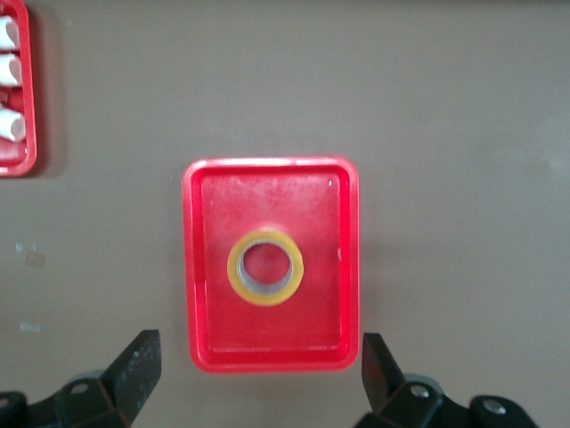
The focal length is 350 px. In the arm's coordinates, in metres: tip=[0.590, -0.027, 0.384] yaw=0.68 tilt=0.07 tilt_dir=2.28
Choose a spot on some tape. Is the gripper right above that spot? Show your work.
Tape: pixel (254, 292)
Going straight down, the gripper lands at: (278, 246)
Gap right in the image: about -0.038 m
Gap up in the image: about -0.069 m
Image right, in the arm's axes = (cos(yaw), sin(yaw)) = (cos(0.68), sin(0.68)) = (0.778, 0.629)
Image up, in the arm's axes = (-sin(yaw), cos(yaw)) = (-0.629, 0.778)
Move = gap right * image right + gap up * image up = -0.038 * (0.778, 0.629) + (-0.069) * (-0.629, 0.778) = (0.014, -0.078) m
New position = tip + move = (0.590, -0.027) + (0.014, -0.078) = (0.604, -0.105) m
Length of the move = sqrt(0.014^2 + (-0.078)^2) = 0.079 m
Lined up (within 0.02 m)? 0.079 >= 0.02, so no
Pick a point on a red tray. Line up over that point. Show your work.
Red tray: pixel (301, 200)
Going straight down, the gripper lands at: (278, 246)
Gap right in the image: about 0.036 m
Gap up in the image: about 0.067 m
Image right, in the arm's axes = (cos(yaw), sin(yaw)) = (cos(0.68), sin(0.68)) = (0.778, 0.629)
Image up, in the arm's axes = (-sin(yaw), cos(yaw)) = (-0.629, 0.778)
Move = gap right * image right + gap up * image up = 0.036 * (0.778, 0.629) + 0.067 * (-0.629, 0.778) = (-0.014, 0.075) m
New position = tip + move = (0.590, -0.027) + (-0.014, 0.075) = (0.576, 0.048) m
Length of the move = sqrt((-0.014)^2 + 0.075^2) = 0.076 m
Lined up before moving (within 0.02 m)? 0.076 >= 0.02, so no
